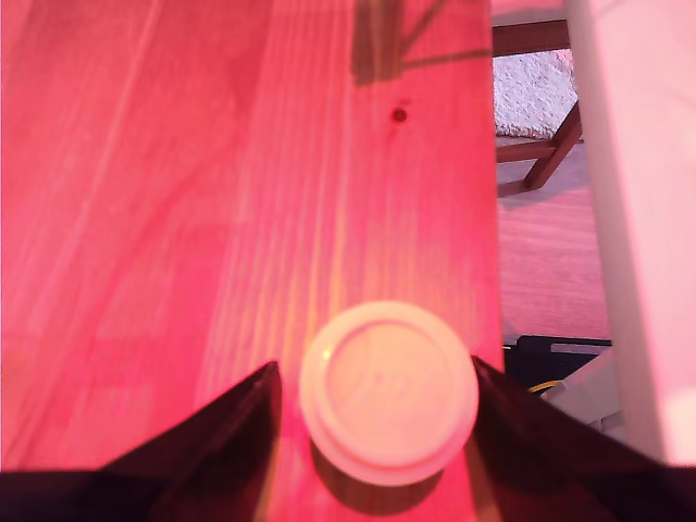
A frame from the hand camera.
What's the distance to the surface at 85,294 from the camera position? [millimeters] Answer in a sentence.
Measured from the camera, the surface at 85,294 is 146 millimeters away.
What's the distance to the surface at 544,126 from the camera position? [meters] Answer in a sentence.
The z-distance from the camera to the surface at 544,126 is 1.073 meters.
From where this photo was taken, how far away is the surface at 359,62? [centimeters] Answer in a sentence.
In this image, the depth of the surface at 359,62 is roughly 18.3 centimeters.
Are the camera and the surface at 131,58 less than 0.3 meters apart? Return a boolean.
True
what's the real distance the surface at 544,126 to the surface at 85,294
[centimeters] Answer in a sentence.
The surface at 85,294 lies at a distance from the surface at 544,126 of about 109.7 centimeters.
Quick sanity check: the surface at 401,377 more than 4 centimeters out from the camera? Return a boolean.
True
